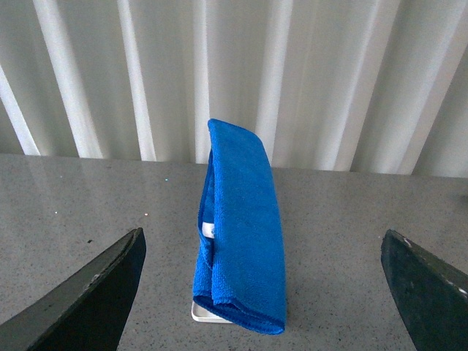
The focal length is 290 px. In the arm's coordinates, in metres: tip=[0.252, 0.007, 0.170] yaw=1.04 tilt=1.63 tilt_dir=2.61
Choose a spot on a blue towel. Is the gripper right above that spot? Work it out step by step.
Blue towel: at (239, 281)
Going straight down, the gripper lands: below the image
Offset right in the image ~ 0.000 m
Offset up in the image ~ 0.118 m
Image right, in the arm's axes = (cos(yaw), sin(yaw)) = (cos(1.04), sin(1.04)) = (0.506, 0.862)
Image up, in the arm's axes = (-sin(yaw), cos(yaw)) = (-0.862, 0.506)
Move = offset right * image right + offset up * image up = 0.000 * (0.506, 0.862) + 0.118 * (-0.862, 0.506) = (-0.102, 0.060) m
New position = tip + move = (0.252, 0.007) + (-0.102, 0.060) = (0.150, 0.067) m
Distance to move = sqrt((-0.102)**2 + 0.060**2) = 0.118 m
Lined up (within 0.02 m)? 0.118 >= 0.02, so no
